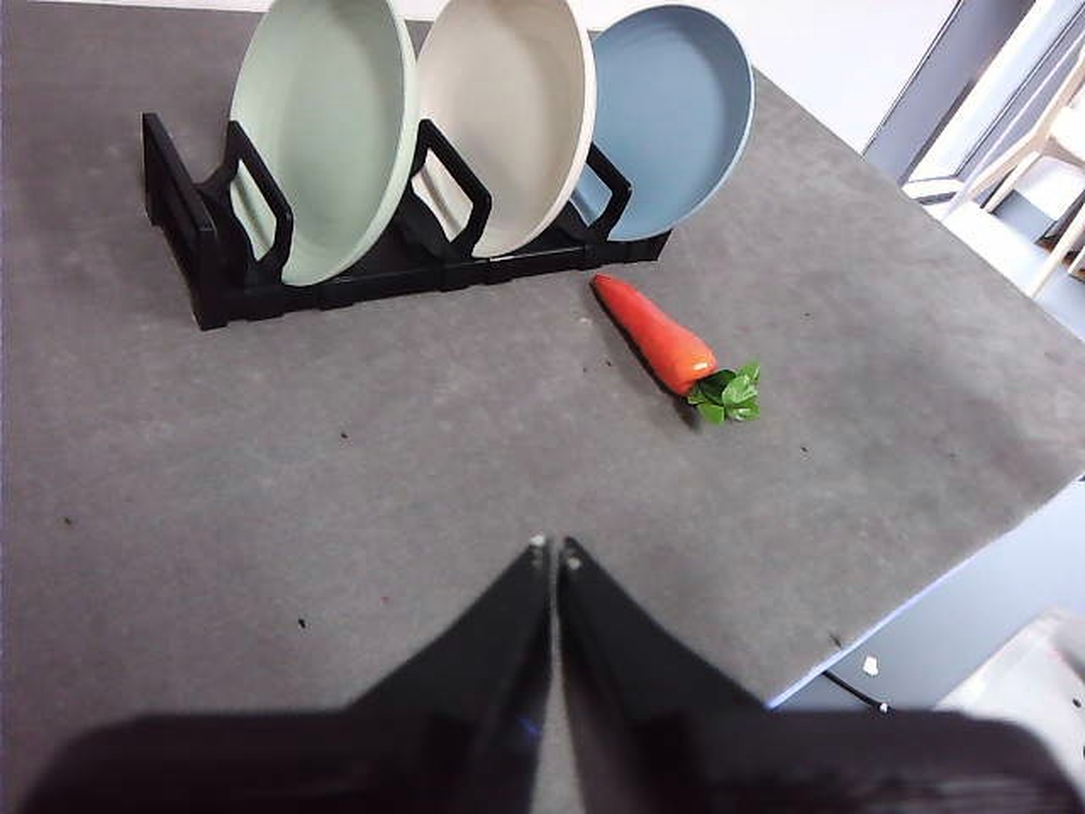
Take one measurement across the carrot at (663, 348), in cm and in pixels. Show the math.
Physical size ~ 14.1 cm
Endpoints: (612, 316), (758, 408)
Size in pixels = sqrt((758 - 612)**2 + (408 - 316)**2) = 173 px
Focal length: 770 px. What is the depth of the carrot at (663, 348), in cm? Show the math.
Depth = focal length * physical size / size in pixels = 770 * 14.1 / 173 = 62.8 cm
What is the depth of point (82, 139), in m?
0.567
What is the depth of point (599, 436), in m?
0.538
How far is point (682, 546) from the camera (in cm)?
49.6
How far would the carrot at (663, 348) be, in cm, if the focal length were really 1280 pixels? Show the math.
Depth = focal length * physical size / size in pixels = 1280 * 14.1 / 173 = 104.3 cm
